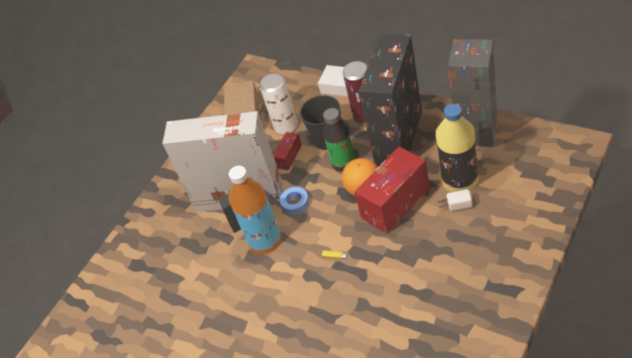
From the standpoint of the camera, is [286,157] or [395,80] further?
[286,157]

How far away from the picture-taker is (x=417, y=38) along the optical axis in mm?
2925

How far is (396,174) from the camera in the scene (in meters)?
1.564

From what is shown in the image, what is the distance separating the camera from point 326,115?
1617 mm

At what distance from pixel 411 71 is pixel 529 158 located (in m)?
0.283

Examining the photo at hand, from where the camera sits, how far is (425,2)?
304.0cm

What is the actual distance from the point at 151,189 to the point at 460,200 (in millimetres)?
647

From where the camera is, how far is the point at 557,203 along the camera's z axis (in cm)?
155.5

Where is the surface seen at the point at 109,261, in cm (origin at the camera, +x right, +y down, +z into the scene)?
(-40.9, 16.3, 167.7)

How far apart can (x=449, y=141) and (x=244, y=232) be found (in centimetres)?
41.1

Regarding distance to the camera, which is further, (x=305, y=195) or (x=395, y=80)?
(x=305, y=195)

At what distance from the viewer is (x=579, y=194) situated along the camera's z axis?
1.559 metres

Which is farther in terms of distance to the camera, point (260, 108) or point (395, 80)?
point (260, 108)

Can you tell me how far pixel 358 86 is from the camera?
66.83 inches

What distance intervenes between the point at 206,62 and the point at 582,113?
1.320 metres

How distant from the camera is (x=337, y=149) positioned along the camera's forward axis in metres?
1.656

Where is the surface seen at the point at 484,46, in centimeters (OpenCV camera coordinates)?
(30.6, -24.1, 154.5)
